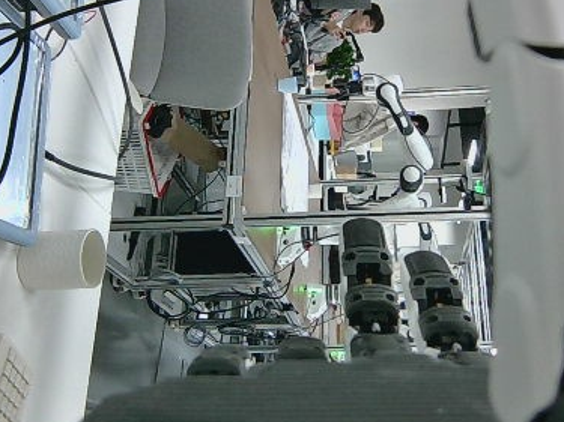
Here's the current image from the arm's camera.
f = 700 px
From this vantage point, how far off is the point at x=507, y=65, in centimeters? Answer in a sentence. The point at x=507, y=65 appears at a camera distance of 19 centimeters.
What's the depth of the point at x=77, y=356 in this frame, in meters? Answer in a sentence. The point at x=77, y=356 appears at a camera distance of 1.14 meters.
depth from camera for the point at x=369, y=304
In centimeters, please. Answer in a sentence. Looking through the camera, the point at x=369, y=304 is about 29 centimeters away.
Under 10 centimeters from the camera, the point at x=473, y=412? Nope
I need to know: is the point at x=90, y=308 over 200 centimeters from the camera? Nope
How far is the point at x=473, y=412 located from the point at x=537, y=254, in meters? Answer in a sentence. In the real scene, the point at x=473, y=412 and the point at x=537, y=254 are separated by 0.05 meters, point to point.
